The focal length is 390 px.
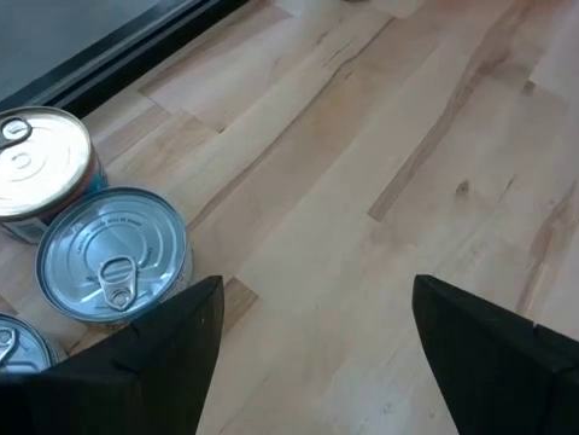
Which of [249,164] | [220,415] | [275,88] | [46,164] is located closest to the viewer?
[220,415]

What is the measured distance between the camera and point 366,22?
396 mm

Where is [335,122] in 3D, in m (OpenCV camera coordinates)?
(0.039, -0.079, 0.328)

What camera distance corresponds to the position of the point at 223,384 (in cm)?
22.4

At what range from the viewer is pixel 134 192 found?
0.805ft

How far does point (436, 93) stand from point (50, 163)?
12.28 inches

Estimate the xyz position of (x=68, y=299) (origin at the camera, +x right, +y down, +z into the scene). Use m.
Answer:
(-0.122, 0.045, 0.211)

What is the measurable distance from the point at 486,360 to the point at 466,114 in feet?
1.032

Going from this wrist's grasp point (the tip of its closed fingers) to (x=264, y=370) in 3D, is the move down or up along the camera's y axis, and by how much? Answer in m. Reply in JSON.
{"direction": "down", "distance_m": 0.070}

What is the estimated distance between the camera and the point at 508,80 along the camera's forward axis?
0.366m

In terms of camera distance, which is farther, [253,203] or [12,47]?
[12,47]

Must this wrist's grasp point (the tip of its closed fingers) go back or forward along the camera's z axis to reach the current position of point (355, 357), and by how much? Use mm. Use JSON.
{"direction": "forward", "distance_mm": 126}

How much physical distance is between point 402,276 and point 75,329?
0.210 meters

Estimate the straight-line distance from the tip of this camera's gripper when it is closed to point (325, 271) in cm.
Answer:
15.4

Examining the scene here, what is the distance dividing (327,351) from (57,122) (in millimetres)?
230

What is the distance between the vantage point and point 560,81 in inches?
14.54

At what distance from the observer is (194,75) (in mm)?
345

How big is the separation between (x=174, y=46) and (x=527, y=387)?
1.229 ft

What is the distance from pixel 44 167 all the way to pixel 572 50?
0.484 m

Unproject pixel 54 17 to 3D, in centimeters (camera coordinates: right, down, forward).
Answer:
(-22.5, -19.1, 37.0)

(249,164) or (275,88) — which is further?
(275,88)

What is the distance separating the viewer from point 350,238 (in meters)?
0.275

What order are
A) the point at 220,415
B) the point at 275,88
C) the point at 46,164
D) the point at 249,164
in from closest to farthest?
the point at 220,415 < the point at 46,164 < the point at 249,164 < the point at 275,88

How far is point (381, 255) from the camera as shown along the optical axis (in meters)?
0.270

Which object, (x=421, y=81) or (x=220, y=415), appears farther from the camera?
(x=421, y=81)

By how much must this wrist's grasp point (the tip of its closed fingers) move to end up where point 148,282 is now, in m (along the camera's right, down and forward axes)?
(-0.088, 0.016, 0.109)

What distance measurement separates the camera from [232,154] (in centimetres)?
30.5
